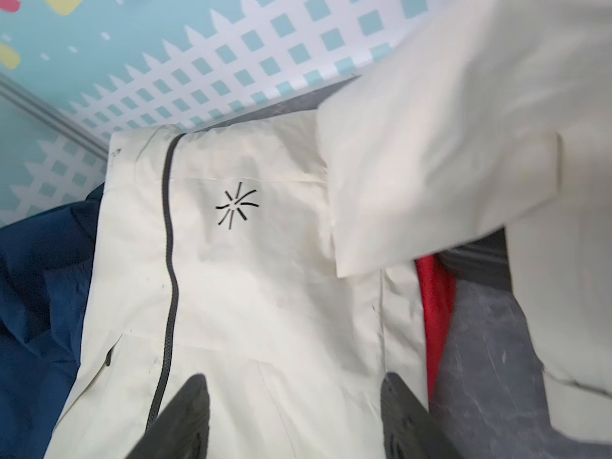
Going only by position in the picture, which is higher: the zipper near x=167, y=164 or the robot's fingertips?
the zipper near x=167, y=164
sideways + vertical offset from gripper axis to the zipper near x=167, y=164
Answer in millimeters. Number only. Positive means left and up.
161, -34
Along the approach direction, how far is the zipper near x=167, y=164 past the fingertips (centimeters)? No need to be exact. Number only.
32
